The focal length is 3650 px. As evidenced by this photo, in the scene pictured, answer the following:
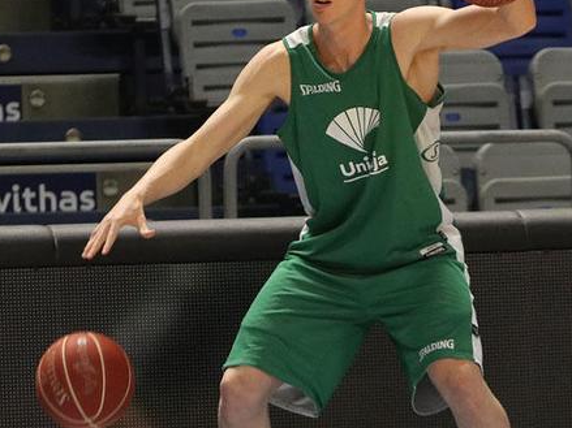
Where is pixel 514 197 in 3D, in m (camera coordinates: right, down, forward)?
(1.15, -0.09, 18.31)

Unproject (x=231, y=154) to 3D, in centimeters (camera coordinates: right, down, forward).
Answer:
(-19, -21, 1279)

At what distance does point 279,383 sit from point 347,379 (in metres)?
0.83

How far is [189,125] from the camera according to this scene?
2012 centimetres

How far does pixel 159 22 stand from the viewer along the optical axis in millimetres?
20550

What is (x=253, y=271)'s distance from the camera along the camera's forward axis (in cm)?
1162

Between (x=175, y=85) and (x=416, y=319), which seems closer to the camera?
(x=416, y=319)

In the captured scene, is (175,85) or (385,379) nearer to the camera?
(385,379)

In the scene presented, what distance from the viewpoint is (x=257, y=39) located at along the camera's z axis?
20.0 m

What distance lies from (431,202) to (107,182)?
8.52 m

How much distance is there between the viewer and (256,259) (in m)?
11.6

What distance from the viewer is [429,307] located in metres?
10.7

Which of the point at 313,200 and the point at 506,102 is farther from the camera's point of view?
the point at 506,102

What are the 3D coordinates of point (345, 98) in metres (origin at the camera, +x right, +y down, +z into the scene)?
(0.18, -0.35, 10.88)

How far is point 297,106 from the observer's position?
11.0m

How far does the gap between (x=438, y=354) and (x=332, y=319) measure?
438mm

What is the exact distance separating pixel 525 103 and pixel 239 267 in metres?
9.00

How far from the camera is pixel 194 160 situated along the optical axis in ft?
35.6

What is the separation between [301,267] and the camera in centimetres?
1100

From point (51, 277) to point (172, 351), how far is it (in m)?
0.49

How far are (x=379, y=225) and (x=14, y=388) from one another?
131cm
